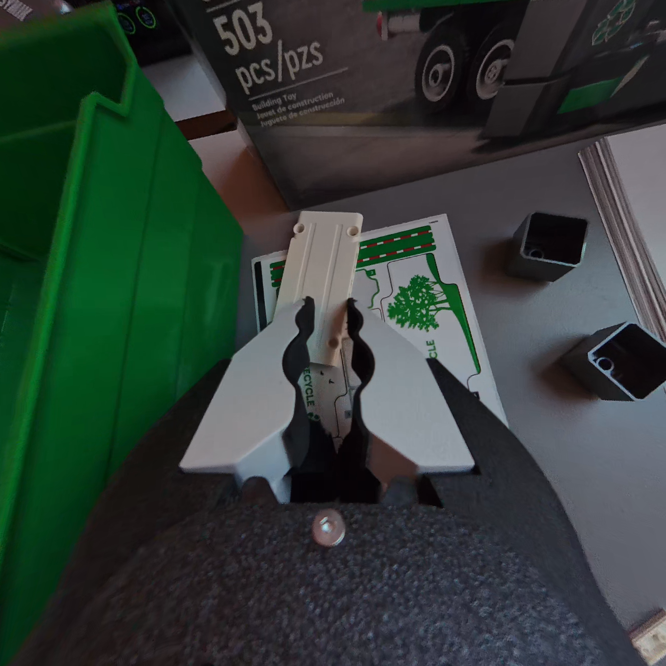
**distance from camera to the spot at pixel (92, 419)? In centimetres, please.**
7.9 cm from the camera.

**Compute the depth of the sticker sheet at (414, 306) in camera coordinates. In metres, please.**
It's roughly 0.150 m from the lens.

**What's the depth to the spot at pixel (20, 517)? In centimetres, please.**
The camera is 6.3 cm from the spot at pixel (20, 517).

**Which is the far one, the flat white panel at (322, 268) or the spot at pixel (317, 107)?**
The flat white panel at (322, 268) sits farther back.

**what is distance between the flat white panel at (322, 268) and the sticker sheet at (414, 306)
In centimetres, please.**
Around 5.5 cm.

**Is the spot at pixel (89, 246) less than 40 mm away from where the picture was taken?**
No

